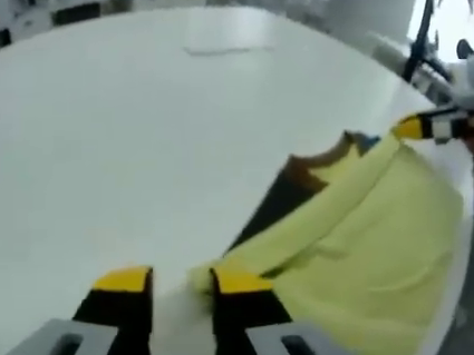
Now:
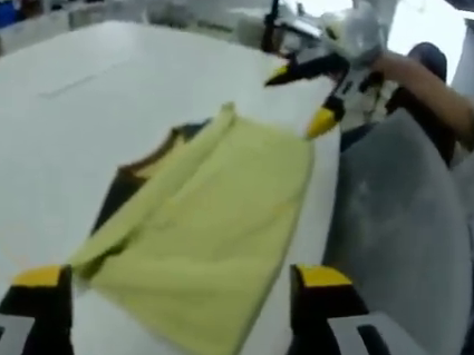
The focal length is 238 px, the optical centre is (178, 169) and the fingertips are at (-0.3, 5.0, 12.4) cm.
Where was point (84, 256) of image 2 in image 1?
[237, 267]
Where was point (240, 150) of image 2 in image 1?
[407, 185]
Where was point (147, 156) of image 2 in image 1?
[322, 155]
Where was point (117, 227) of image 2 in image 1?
[287, 240]
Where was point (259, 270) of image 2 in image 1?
[403, 340]
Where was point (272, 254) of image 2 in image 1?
[417, 323]
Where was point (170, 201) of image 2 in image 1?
[346, 224]
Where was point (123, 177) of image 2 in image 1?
[293, 172]
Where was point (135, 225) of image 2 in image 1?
[307, 244]
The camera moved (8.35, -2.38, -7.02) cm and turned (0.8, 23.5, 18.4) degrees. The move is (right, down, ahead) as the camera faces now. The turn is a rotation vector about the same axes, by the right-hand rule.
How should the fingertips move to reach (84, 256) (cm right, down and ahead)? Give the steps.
Same point in image 1: (237, 267)
Lens distortion: too large to triangulate
Depth by eye ≈ 21.4 cm
Right of the camera ≈ -9.5 cm
Down from the camera ≈ 8.8 cm
From the fingertips = (right, down, depth) − fingertips = (-9.5, 8.8, 21.4) − (-0.3, 5.0, 12.4) = (-9.2, 3.8, 9.0) cm
Would the fingertips close on that exact spot? no
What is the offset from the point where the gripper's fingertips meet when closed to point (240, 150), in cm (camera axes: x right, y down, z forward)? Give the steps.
Same point in image 1: (407, 185)
Lens distortion: too large to triangulate
Depth by eye ≈ 34.8 cm
Right of the camera = (x − centre x) × depth / focal length = (240 − 178) × 34.8 / 238 = 9.1 cm
Down from the camera = (y − centre y) × depth / focal length = (150 − 169) × 34.8 / 238 = -2.8 cm
From the fingertips = (right, down, depth) − fingertips = (9.1, -2.8, 34.8) − (-0.3, 5.0, 12.4) = (9.4, -7.8, 22.4) cm
Would the fingertips close on that exact spot? no
